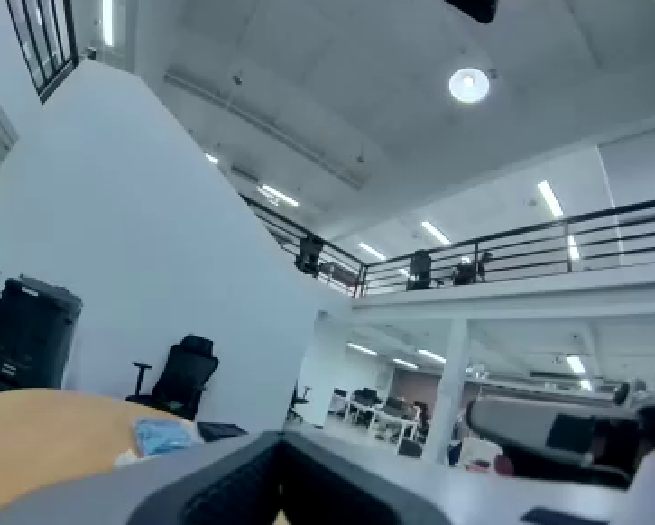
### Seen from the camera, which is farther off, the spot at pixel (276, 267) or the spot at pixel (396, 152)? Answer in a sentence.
Looking at the spot at pixel (276, 267) and the spot at pixel (396, 152), the one further back is the spot at pixel (396, 152).

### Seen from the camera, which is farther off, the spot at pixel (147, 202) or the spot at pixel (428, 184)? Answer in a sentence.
Looking at the spot at pixel (147, 202) and the spot at pixel (428, 184), the one further back is the spot at pixel (428, 184).

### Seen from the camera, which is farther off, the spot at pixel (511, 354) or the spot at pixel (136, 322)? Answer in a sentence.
Looking at the spot at pixel (511, 354) and the spot at pixel (136, 322), the one further back is the spot at pixel (511, 354).

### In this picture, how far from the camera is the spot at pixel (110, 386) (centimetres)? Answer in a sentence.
The spot at pixel (110, 386) lies at roughly 172 cm from the camera.

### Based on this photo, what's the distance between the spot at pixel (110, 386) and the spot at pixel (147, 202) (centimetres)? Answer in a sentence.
The segment joining the spot at pixel (110, 386) and the spot at pixel (147, 202) has a length of 173 cm.

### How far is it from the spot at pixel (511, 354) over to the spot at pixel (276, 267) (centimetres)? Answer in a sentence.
The 3D distance between the spot at pixel (511, 354) and the spot at pixel (276, 267) comes to 466 cm.

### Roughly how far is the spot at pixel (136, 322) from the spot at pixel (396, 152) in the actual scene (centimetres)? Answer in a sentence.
From the spot at pixel (136, 322) to the spot at pixel (396, 152) it is 544 cm.

